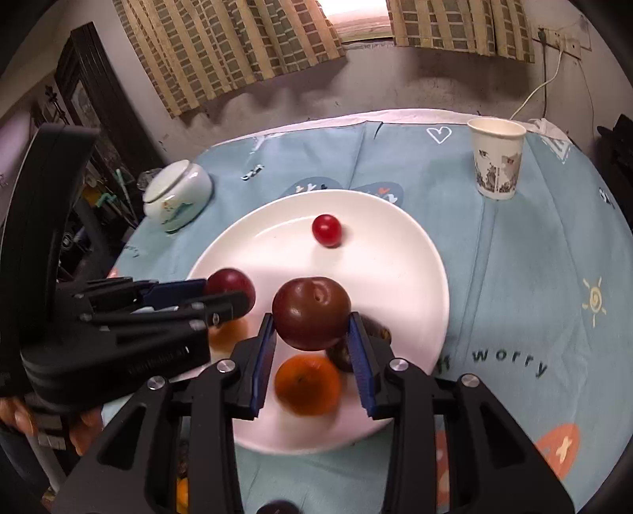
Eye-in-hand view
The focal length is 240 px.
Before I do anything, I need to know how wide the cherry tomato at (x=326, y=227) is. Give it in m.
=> About 0.029 m.
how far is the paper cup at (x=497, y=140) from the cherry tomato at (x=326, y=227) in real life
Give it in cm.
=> About 20.1 cm.
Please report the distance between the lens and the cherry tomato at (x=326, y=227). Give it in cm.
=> About 23.1 cm.
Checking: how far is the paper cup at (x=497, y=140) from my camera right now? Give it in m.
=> About 0.166 m.
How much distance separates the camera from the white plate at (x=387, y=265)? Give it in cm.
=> About 21.1 cm.
